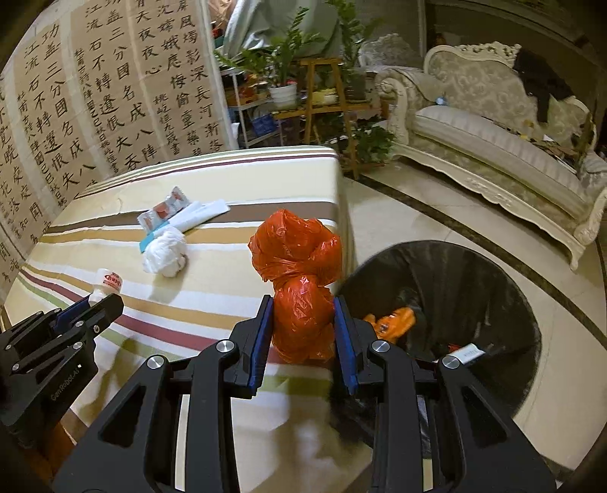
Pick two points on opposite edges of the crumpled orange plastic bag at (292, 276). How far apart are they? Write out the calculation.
Real size ≈ 8.2 cm
Edge pixels: (287, 363), (297, 215)
Apparent size = sqrt((297 - 287)^2 + (363 - 215)^2) = 148 px
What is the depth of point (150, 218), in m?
0.25
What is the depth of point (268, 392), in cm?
12.4
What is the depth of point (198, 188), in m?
0.31
